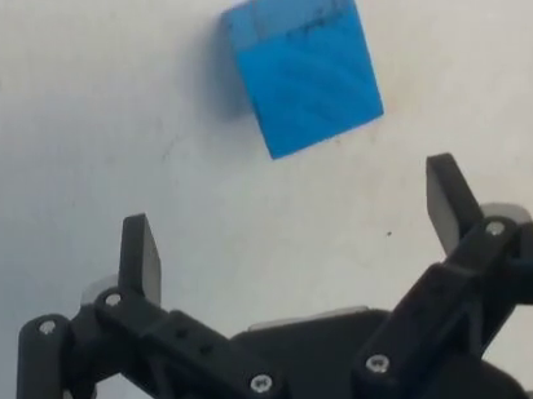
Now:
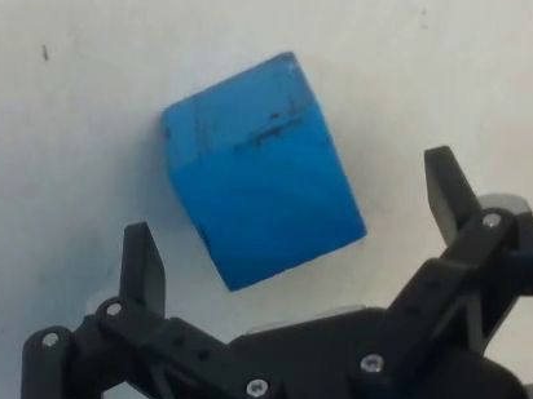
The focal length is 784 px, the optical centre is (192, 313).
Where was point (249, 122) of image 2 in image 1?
[298, 16]
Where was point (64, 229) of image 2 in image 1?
[132, 113]
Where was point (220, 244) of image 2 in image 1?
[269, 117]
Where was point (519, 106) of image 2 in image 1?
[510, 24]
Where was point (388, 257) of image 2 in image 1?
[396, 152]
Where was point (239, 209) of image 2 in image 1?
[287, 87]
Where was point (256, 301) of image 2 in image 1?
[285, 186]
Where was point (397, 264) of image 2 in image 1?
[404, 158]
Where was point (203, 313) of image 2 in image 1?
[240, 194]
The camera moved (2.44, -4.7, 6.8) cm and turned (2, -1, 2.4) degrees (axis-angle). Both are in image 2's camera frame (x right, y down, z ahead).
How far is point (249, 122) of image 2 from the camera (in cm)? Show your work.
In image 1: (298, 16)
Lens distortion: small
Corrected for the turn = (298, 16) rotated by (-2, 1, -2.4) degrees = (299, 42)
Disparity in y = 42 − 122 = -80 px
Pixels from centre = 42 − 313 = -271 px
Depth = (focal length × move down − pixels from centre × move ahead) / disparity = (784 × (-4.7) − (-271) × 6.8) / (-80) = (-3684.8 − (-1842.8)) / (-80) = -1842 / (-80) = 23.0 cm
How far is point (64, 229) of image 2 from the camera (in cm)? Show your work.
In image 1: (132, 113)
Lens distortion: small
Corrected for the turn = (132, 113) rotated by (-2, 1, -2.4) degrees = (139, 144)
Disparity in y = 144 − 229 = -85 px
Pixels from centre = 144 − 313 = -169 px
Depth = (focal length × move down − pixels from centre × move ahead) / disparity = (784 × (-4.7) − (-169) × 6.8) / (-85) = (-3684.8 − (-1149.2)) / (-85) = -2535.6 / (-85) = 29.8 cm
